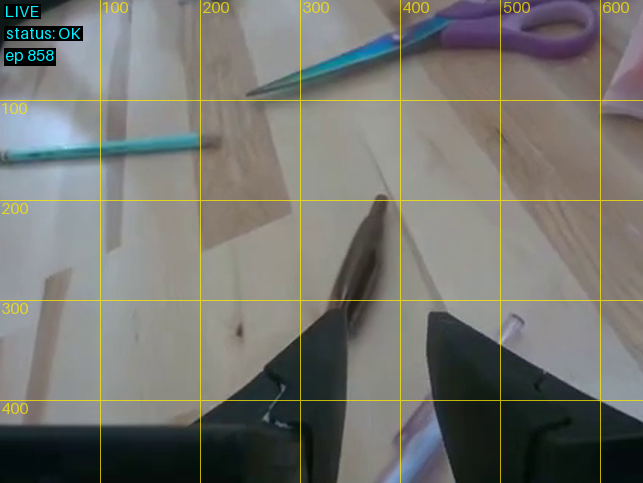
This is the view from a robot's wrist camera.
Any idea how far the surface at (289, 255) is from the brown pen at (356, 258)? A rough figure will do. Around 0.03 m
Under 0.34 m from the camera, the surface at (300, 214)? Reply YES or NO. YES
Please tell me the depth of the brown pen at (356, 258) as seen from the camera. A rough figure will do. Around 0.19 m
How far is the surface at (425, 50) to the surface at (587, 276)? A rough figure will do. Around 0.16 m
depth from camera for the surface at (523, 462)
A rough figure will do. Around 0.06 m
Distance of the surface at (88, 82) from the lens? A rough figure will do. Around 0.37 m
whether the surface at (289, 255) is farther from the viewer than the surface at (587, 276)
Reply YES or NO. YES
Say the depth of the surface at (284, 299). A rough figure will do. Around 0.20 m
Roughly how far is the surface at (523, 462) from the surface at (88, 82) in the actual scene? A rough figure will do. Around 0.40 m
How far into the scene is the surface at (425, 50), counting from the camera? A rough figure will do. Around 0.26 m
